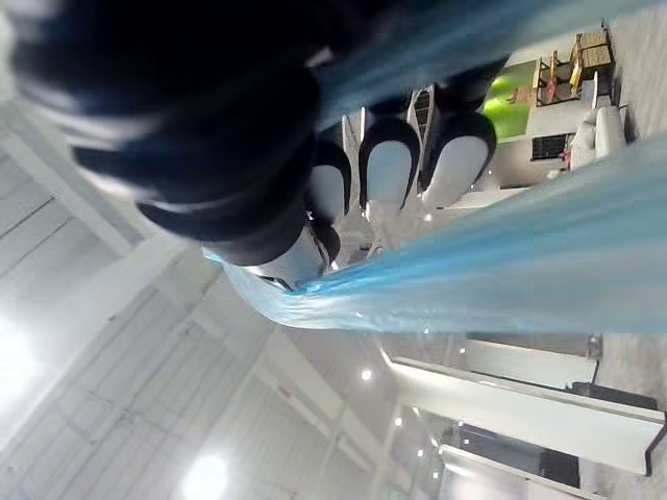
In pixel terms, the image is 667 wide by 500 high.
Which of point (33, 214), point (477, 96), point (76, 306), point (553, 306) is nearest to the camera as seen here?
point (553, 306)

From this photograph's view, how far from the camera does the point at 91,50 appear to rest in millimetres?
38

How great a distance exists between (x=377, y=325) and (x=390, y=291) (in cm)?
1.6

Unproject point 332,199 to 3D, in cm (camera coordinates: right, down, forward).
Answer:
(0.3, -2.1, 11.2)

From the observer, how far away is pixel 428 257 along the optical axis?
7.6 centimetres

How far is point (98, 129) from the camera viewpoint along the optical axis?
0.047m

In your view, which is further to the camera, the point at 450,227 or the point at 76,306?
the point at 76,306

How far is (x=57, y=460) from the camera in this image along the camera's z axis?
2.258m

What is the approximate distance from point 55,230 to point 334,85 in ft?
9.582

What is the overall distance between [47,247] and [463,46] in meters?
2.935

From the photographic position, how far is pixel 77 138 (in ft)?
0.167

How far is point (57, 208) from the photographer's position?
2.261m

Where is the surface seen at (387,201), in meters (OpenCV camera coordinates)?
(0.023, -0.021, 0.117)

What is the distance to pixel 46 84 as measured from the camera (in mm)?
42

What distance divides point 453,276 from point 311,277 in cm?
4.4

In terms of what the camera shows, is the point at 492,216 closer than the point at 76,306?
Yes

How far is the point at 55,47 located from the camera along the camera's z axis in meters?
0.038

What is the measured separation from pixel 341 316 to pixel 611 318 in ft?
0.213

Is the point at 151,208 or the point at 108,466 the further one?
the point at 108,466

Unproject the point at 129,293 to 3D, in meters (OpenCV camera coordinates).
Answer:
(-1.111, 0.197, 1.793)

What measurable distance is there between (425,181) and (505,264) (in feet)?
0.204

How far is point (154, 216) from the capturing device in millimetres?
64

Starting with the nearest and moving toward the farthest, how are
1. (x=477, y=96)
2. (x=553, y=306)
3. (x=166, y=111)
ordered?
(x=166, y=111)
(x=553, y=306)
(x=477, y=96)
